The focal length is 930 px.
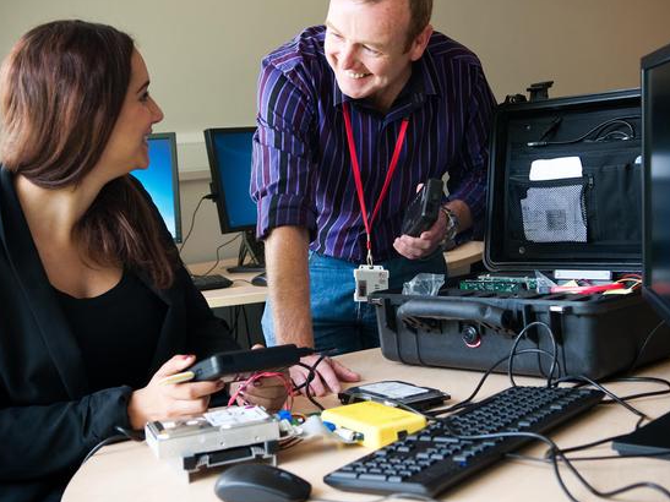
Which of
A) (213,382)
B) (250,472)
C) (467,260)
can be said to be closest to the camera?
(250,472)

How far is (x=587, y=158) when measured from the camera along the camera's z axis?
6.37 feet

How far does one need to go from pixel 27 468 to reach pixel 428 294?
762mm

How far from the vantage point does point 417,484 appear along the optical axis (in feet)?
3.34

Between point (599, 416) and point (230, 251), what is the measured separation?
2635mm

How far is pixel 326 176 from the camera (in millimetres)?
2022

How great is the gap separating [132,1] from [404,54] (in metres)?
1.88

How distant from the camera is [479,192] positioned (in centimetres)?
216

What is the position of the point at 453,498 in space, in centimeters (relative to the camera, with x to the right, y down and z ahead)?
(13, 27, 102)

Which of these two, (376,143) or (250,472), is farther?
(376,143)

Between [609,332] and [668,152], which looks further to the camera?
[609,332]

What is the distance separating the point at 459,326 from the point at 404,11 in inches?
25.6

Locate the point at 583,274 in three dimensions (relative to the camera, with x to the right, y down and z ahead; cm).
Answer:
(51, 5, 189)

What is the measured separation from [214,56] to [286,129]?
1.89 metres

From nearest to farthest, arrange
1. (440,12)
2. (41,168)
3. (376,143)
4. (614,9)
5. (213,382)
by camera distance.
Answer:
1. (213,382)
2. (41,168)
3. (376,143)
4. (440,12)
5. (614,9)

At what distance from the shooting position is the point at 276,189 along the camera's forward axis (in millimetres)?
1885

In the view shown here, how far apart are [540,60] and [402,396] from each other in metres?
3.77

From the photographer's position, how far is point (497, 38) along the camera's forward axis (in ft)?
15.2

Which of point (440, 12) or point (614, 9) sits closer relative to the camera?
point (440, 12)

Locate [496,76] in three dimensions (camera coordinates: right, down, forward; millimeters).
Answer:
(817, -882, 4676)

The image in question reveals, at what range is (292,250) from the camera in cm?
186

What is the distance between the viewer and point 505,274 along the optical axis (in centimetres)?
198

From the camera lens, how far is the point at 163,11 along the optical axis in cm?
355
